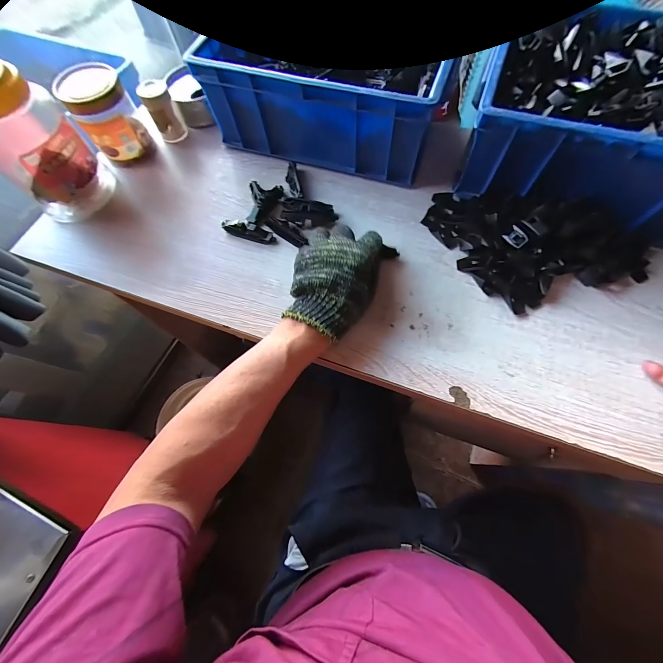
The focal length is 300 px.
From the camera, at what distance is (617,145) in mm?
326

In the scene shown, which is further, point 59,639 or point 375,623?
point 375,623

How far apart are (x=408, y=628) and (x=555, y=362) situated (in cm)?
30.7

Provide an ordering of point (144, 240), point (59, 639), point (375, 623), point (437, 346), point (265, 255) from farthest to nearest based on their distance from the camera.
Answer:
point (144, 240), point (265, 255), point (437, 346), point (375, 623), point (59, 639)

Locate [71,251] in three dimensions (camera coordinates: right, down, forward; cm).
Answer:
(-40.8, -12.5, 47.7)

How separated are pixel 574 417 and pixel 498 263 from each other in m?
0.196

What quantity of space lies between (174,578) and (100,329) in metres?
1.240

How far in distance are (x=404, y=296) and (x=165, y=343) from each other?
99.1 cm

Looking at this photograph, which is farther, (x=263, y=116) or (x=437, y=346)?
(x=263, y=116)

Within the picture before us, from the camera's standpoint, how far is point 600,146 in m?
0.332

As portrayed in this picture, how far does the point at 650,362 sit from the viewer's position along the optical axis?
0.341 m

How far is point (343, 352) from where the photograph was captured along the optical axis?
370mm

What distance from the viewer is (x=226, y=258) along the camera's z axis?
1.439 ft

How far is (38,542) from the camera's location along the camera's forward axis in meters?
0.433

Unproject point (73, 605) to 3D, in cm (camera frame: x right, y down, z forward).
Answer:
(-15.7, 16.7, 18.6)

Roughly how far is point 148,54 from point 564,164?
2639mm

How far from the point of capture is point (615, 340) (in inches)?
14.35

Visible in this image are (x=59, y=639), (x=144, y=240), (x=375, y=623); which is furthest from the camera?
(x=144, y=240)

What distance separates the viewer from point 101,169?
0.480 metres

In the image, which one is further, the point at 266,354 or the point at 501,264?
the point at 501,264

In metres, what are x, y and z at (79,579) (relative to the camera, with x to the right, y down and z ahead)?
(-0.164, 0.162, 0.198)

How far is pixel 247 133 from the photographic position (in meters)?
0.481

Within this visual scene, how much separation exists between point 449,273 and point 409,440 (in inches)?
29.82
